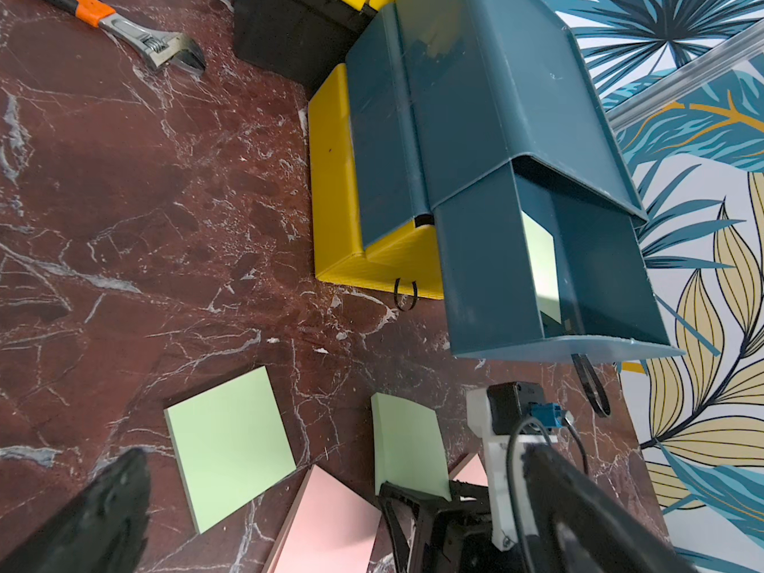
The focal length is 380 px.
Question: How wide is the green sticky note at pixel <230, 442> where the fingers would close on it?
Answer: Close to 7.9 cm.

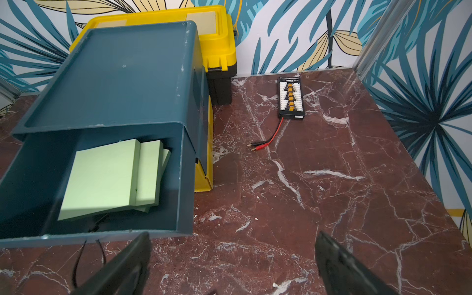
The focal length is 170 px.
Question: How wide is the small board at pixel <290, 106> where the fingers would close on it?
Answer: Close to 6.5 cm.

